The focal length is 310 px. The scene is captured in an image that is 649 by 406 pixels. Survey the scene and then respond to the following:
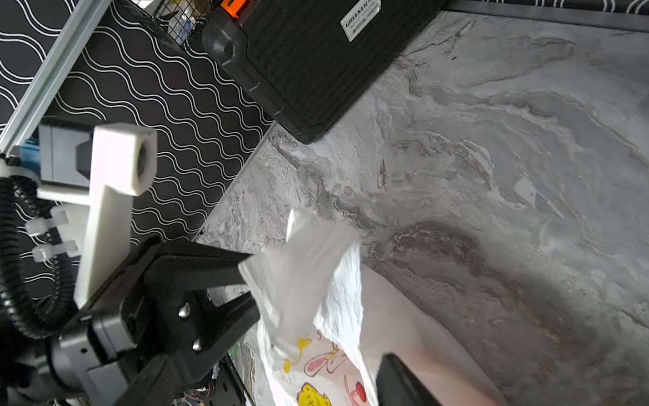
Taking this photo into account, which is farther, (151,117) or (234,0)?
(151,117)

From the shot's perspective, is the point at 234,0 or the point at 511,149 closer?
the point at 234,0

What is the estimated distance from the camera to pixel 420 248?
1.517 ft

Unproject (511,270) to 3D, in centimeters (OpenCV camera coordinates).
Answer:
(21.9, 7.5, 40.8)

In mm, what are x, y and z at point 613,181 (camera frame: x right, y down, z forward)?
(317, -23, 398)

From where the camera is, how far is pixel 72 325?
0.127 m

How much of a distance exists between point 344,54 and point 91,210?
1.542ft

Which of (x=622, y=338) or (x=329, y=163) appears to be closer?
(x=622, y=338)

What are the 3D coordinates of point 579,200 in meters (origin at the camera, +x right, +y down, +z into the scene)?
(0.289, -0.003, 0.404)

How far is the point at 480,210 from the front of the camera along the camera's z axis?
17.51 inches

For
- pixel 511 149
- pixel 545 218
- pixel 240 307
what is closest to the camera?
pixel 240 307

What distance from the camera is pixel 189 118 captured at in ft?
2.000

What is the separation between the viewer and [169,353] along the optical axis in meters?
0.160

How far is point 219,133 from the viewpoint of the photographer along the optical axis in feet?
2.212

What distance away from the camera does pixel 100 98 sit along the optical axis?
483 mm

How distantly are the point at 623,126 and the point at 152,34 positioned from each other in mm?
679

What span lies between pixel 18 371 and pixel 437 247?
0.445 metres

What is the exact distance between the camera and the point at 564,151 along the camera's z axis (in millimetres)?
428

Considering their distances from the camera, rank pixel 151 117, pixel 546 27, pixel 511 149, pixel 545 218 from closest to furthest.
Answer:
1. pixel 545 218
2. pixel 511 149
3. pixel 546 27
4. pixel 151 117

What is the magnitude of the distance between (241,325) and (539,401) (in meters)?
0.349

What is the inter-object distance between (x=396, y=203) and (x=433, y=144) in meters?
0.102

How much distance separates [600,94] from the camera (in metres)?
0.433

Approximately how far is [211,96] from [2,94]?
34.1cm
